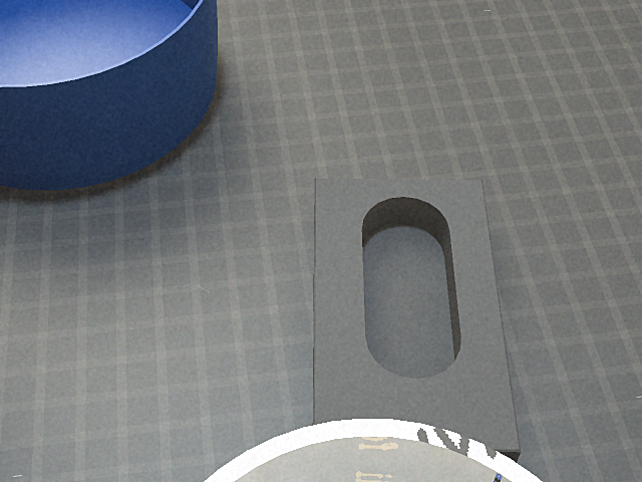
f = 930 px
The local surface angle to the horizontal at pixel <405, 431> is 0 degrees.
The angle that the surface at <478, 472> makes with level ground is 90 degrees.
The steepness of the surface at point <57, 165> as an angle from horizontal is 85 degrees.
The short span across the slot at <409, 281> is 3 cm.
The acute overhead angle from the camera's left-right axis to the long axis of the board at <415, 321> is 90 degrees.
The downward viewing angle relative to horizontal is 52 degrees.
